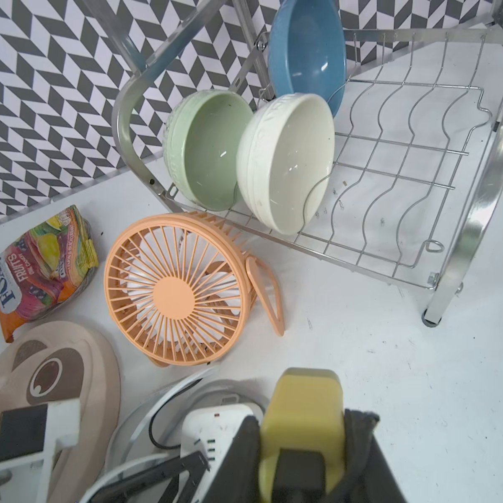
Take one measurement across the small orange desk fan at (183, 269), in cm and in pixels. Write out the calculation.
True span ≈ 12.3 cm
Edges: (164, 214), (215, 358)
Apparent span = √((215 − 164)² + (358 − 214)²) = 153 px
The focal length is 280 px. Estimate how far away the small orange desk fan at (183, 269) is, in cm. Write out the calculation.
Distance = focal length × true span ÷ apparent span = 280 × 12.3 ÷ 153 = 22.5 cm
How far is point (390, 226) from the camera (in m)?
0.299
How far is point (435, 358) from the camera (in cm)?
24.8
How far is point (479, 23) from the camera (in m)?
0.373
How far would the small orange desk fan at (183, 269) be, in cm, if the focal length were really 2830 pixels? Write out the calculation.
Distance = focal length × true span ÷ apparent span = 2830 × 12.3 ÷ 153 = 227.5 cm
